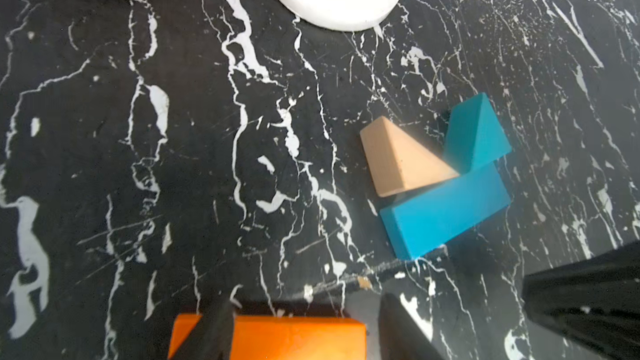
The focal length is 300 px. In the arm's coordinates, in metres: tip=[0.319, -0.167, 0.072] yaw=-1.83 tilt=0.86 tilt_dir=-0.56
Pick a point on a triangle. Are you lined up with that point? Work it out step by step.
Triangle: at (407, 167)
Spot straight below the gripper: (267, 289)
Offset right in the picture ~ 0.067 m
Offset up in the picture ~ 0.058 m
Picture right, in the arm's axes = (cos(yaw), sin(yaw)) = (cos(-1.83), sin(-1.83)) = (-0.256, -0.967)
Picture up, in the arm's axes = (-sin(yaw), cos(yaw)) = (0.967, -0.256)
Move = offset right * picture right + offset up * picture up = 0.067 * (-0.256, -0.967) + 0.058 * (0.967, -0.256) = (0.039, -0.080) m
Target = tip + move = (0.319, -0.167) + (0.039, -0.080) = (0.358, -0.247) m
Distance to move = sqrt(0.039**2 + (-0.080)**2) = 0.089 m
Lined up (within 0.02 m)? 0.089 >= 0.02, so no
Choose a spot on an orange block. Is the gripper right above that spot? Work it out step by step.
Orange block: at (297, 358)
Spot straight below the gripper: (267, 289)
Offset right in the picture ~ 0.009 m
Offset up in the picture ~ -0.023 m
Picture right, in the arm's axes = (cos(yaw), sin(yaw)) = (cos(-1.83), sin(-1.83)) = (-0.256, -0.967)
Picture up, in the arm's axes = (-sin(yaw), cos(yaw)) = (0.967, -0.256)
Move = offset right * picture right + offset up * picture up = 0.009 * (-0.256, -0.967) + (-0.023) * (0.967, -0.256) = (-0.025, -0.003) m
Target = tip + move = (0.319, -0.167) + (-0.025, -0.003) = (0.294, -0.170) m
Distance to move = sqrt((-0.025)**2 + (-0.003)**2) = 0.025 m
Lined up (within 0.02 m)? 0.025 >= 0.02, so no
